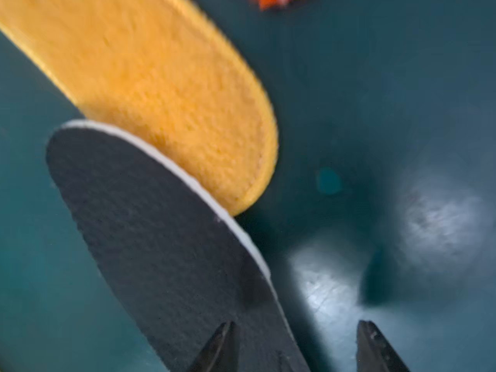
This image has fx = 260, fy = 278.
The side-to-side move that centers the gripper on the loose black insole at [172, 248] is 53 mm left.
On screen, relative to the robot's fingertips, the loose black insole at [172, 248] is higher.
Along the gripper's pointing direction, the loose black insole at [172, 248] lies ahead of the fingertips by 25 mm.
